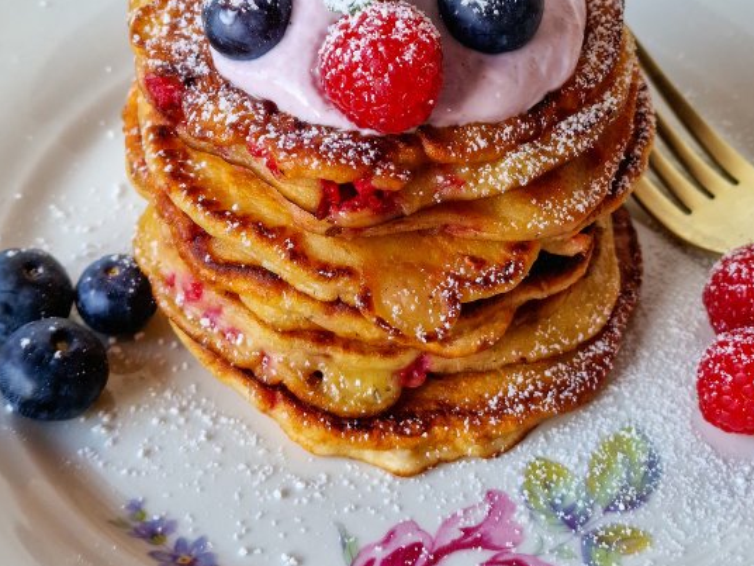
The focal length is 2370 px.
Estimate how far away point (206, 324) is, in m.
0.428
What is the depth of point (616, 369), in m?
0.438
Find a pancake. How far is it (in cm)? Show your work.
Pixel: (391, 238)
Opposite edges: (130, 175), (635, 293)
Apparent size = sqrt((635 - 130)**2 + (293 - 175)**2) = 519 px
True size ~ 9.1 cm
Depth = focal length * true size / apparent size = 2370 * 9.1 / 519 = 41.6 cm
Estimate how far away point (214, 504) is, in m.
0.414
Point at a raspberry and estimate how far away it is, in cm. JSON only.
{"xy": [383, 66], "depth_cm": 37.7}
